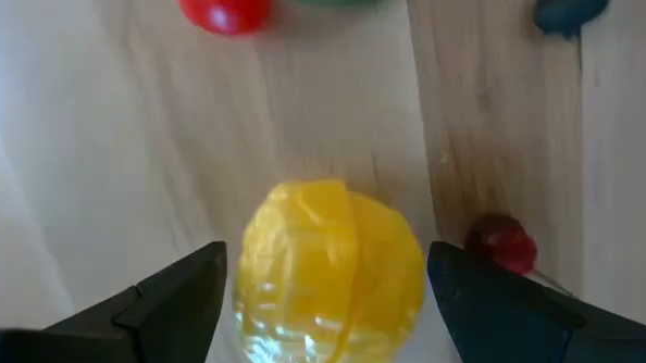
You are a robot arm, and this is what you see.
Input: Where do I need to move, side to side and up and down, to be pointing at the small red cherry located at (499,241)?
a) right by 44 millimetres; up by 11 millimetres
b) left by 44 millimetres; up by 11 millimetres
Output: a)
Input: What depth does the camera see the small red cherry located at (499,241) at?
a) 97 millimetres
b) 45 millimetres
c) 21 millimetres
Output: a)
